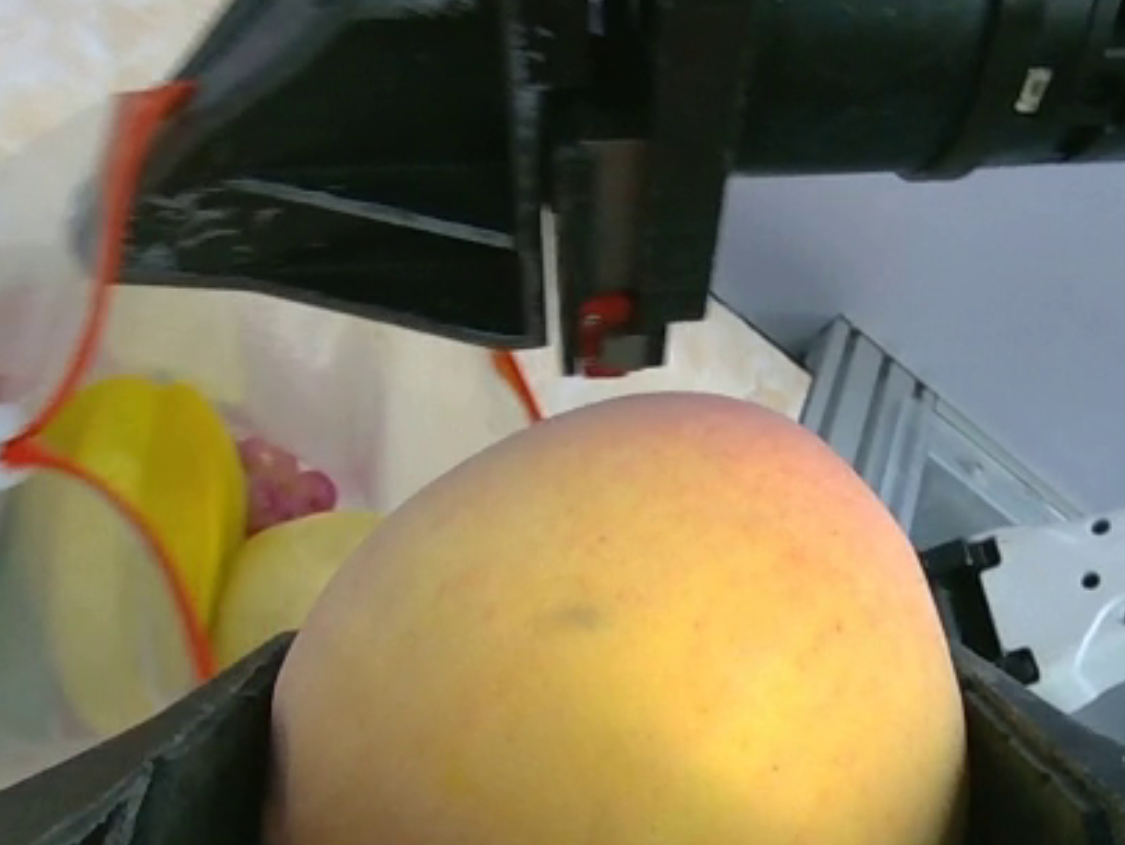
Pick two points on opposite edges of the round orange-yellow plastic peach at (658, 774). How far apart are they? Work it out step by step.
True size ≈ 7.2 cm
Edges: (266, 839), (963, 725)
Size in the image = √((963 − 266)² + (839 − 725)²) = 706 px
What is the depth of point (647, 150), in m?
0.137
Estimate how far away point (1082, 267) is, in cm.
65.1
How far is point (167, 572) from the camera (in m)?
0.274
